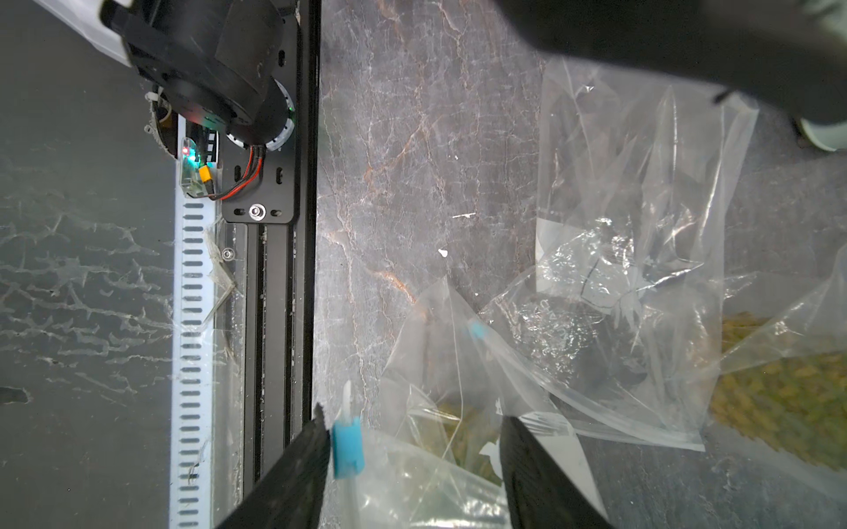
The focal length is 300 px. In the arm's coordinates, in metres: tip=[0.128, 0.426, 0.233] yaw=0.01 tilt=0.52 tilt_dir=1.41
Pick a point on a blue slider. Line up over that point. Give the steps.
Blue slider: pixel (347, 446)
Going straight down, the gripper lands at: (397, 324)
Error right in the image: about -0.023 m
Error up in the image: about -0.006 m
Image right, in the arm's axes = (cos(yaw), sin(yaw)) = (cos(0.01), sin(0.01)) = (1.000, 0.010)
Image up, in the arm's axes = (-sin(yaw), cos(yaw)) = (-0.010, 1.000)
Move = error right * image right + error up * image up = -0.023 * (1.000, 0.010) + (-0.006) * (-0.010, 1.000) = (-0.023, -0.006) m
New position = tip + move = (0.128, 0.426) + (-0.023, -0.006) = (0.105, 0.420) m
Length of the move = sqrt((-0.023)^2 + (-0.006)^2) = 0.024 m
Lined up before the move (within 0.02 m)? 0.024 >= 0.02, so no
